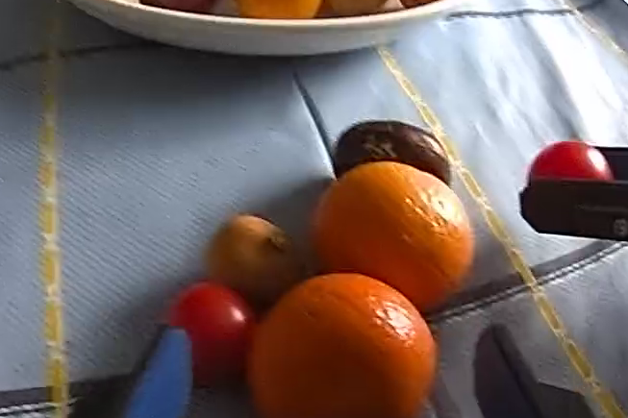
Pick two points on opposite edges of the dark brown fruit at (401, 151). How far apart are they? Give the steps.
Physical span ≈ 3.9 cm
Edge pixels: (332, 146), (449, 155)
Span in the image = √((449 − 332)² + (155 − 146)²) = 117 px
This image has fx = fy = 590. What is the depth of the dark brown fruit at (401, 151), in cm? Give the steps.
Distance from the camera = focal length × physical span / span in the image = 590 × 3.9 / 117 = 19.7 cm
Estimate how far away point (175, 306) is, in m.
0.152
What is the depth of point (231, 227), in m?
0.168
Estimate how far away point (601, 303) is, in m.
0.194
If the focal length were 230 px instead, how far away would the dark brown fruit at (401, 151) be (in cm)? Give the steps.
Distance from the camera = focal length × physical span / span in the image = 230 × 3.9 / 117 = 7.7 cm
